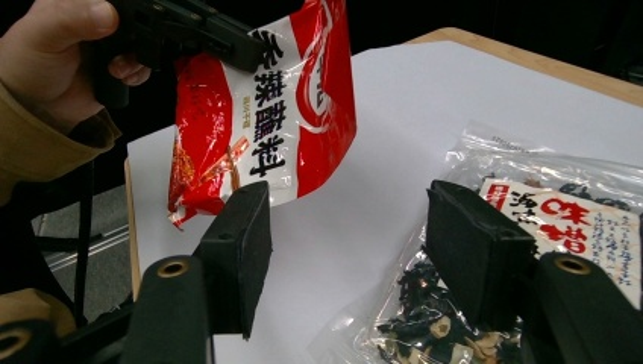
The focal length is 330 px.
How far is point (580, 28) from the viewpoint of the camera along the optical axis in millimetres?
1264

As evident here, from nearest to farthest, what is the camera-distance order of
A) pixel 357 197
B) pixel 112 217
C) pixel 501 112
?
pixel 357 197 → pixel 501 112 → pixel 112 217

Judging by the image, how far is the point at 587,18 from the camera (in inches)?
48.54

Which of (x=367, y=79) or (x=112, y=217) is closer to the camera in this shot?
(x=367, y=79)

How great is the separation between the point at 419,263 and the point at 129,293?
44.15 inches

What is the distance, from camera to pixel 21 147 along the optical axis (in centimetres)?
24.8

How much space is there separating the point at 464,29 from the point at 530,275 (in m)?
1.619

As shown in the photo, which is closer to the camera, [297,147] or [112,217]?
[297,147]

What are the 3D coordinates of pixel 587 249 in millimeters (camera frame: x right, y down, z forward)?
(173, 44, 212)

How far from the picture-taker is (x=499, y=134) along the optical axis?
340 millimetres

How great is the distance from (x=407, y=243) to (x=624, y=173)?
189mm

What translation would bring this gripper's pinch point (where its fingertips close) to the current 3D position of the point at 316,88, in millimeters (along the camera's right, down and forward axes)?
(-12, -64, 91)

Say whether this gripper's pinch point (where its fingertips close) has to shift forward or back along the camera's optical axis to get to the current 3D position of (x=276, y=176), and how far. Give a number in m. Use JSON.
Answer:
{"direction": "forward", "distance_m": 0.081}

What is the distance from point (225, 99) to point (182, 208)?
0.083m

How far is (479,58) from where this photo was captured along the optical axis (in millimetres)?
465

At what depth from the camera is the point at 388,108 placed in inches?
16.15

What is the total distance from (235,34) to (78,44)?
11.1 cm

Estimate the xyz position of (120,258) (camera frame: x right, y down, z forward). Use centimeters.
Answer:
(-71.7, 27.4, 117.1)

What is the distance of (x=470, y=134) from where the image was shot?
0.344m

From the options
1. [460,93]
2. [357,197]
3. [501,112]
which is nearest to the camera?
[357,197]

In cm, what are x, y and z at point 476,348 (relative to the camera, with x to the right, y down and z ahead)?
(8.6, 9.1, 18.0)

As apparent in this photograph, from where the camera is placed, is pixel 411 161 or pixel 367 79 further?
pixel 367 79

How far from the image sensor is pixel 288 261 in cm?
27.3

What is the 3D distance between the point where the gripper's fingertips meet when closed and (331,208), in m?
0.196

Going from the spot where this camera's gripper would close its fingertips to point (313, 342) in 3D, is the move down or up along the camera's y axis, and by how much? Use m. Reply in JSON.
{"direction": "down", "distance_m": 0.101}

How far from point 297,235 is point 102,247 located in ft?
4.068

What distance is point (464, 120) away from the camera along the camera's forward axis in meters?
0.369
